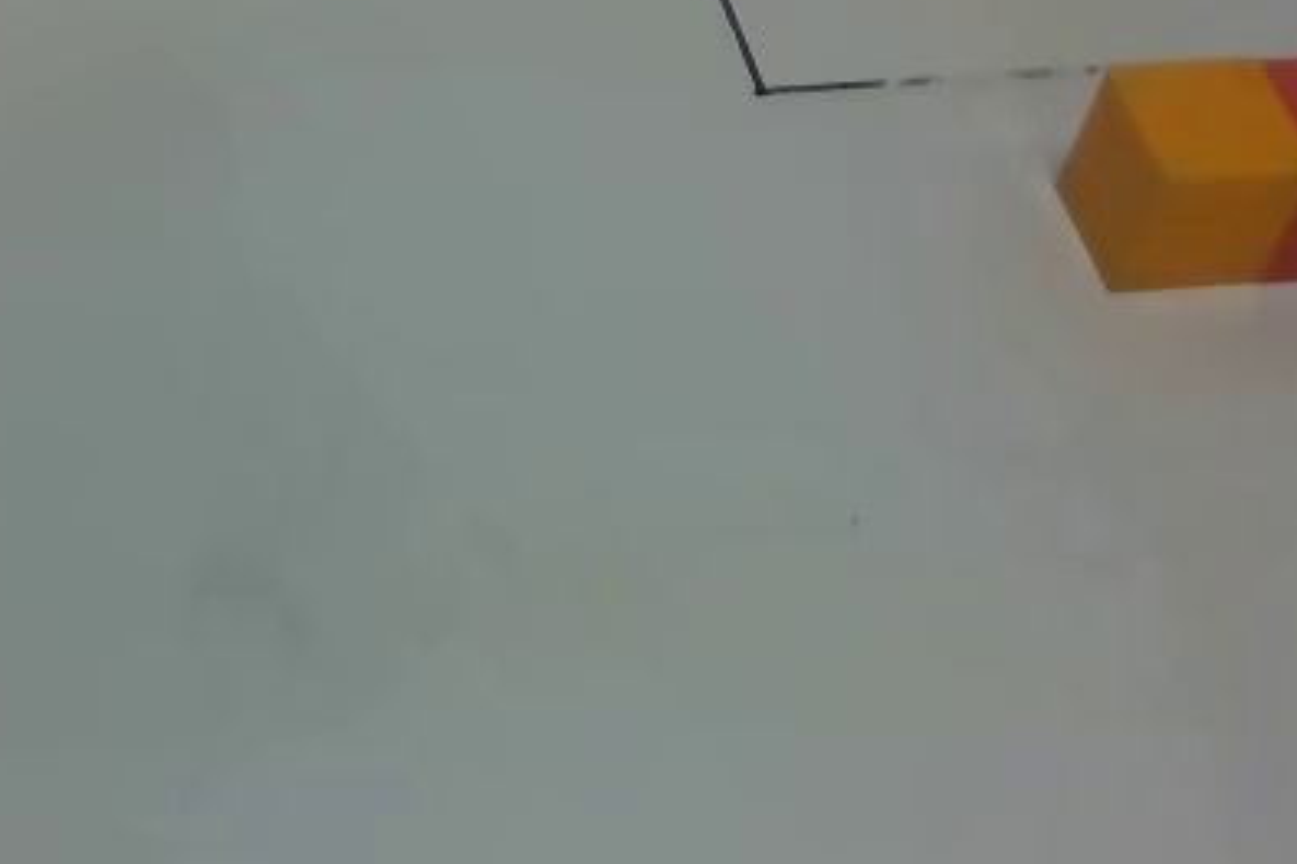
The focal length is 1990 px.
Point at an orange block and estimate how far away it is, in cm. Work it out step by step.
Location: (1187, 175)
Endpoints: (1183, 62), (1196, 285)
Size in pixels = √((1196 - 1183)² + (285 - 62)²) = 223 px
Real size ≈ 5.5 cm
Depth = focal length · real size / size in pixels = 1990 · 5.5 / 223 = 49.1 cm
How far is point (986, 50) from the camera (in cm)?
55.7
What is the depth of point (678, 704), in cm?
42.4
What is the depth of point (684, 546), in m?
0.45
